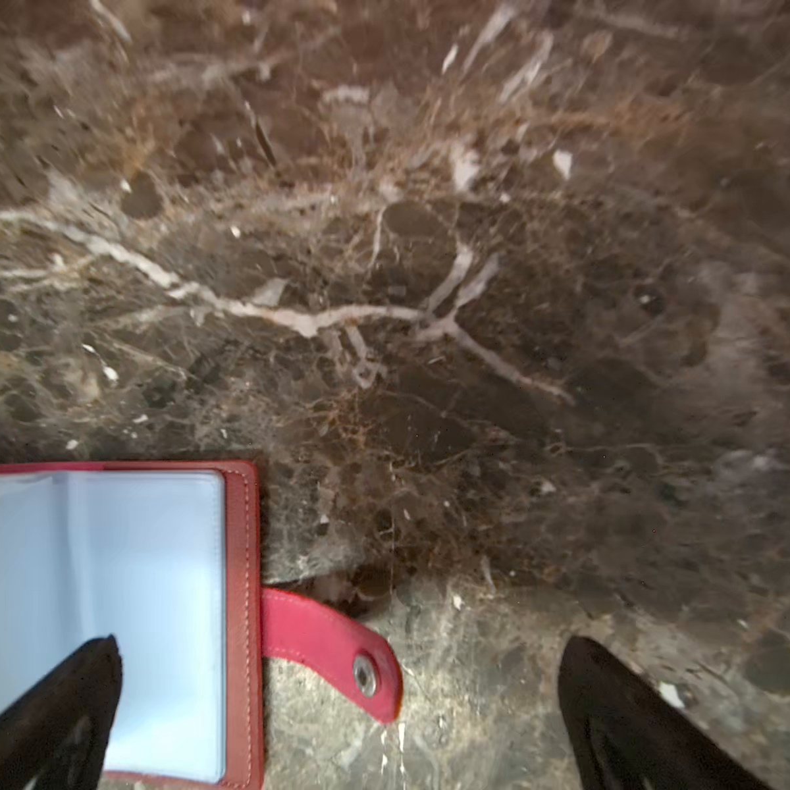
Operator: does the red card holder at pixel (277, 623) fall within 1.7 inches of gripper tips
Robot: No
